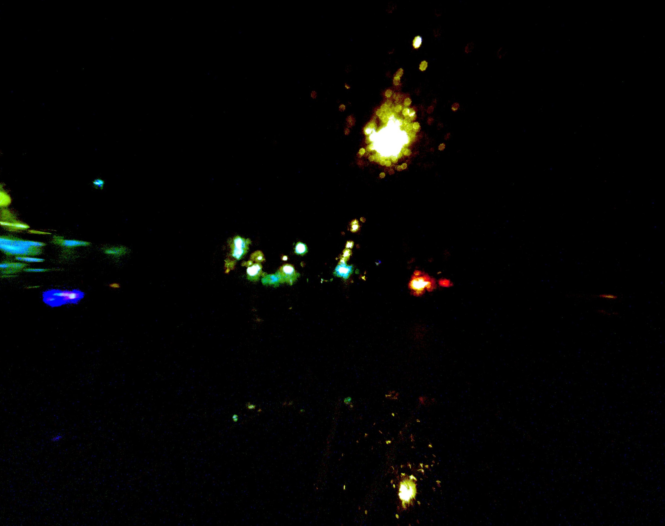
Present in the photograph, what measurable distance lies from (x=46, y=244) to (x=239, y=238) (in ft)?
58.5

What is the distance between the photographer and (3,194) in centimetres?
305

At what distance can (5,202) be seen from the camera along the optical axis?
372cm

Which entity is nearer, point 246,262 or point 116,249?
point 116,249

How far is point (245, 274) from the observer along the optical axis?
21.8 metres

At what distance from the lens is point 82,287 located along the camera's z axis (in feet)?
17.2

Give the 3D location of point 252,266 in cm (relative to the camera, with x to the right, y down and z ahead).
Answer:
(-695, 33, 2205)

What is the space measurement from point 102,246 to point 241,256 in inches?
485

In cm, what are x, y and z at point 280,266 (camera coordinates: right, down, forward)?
(-494, 30, 2404)

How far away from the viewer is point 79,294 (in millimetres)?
5189

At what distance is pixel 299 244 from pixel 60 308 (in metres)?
20.6

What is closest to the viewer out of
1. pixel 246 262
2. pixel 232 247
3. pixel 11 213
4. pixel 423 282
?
pixel 11 213

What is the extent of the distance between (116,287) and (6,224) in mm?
2896

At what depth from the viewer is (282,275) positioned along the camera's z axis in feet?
78.6

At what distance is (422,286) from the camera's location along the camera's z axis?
8.24 metres

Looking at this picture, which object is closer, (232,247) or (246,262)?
(246,262)

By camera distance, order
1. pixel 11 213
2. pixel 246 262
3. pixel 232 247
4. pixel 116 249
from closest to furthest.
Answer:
pixel 11 213
pixel 116 249
pixel 246 262
pixel 232 247

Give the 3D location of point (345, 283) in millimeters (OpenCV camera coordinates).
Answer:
(1661, 2462, 30104)

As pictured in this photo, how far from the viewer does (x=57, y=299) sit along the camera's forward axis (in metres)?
4.83

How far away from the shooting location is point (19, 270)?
425cm

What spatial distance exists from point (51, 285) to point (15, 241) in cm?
110

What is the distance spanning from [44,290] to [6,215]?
144 cm

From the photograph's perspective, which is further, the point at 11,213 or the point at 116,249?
the point at 116,249
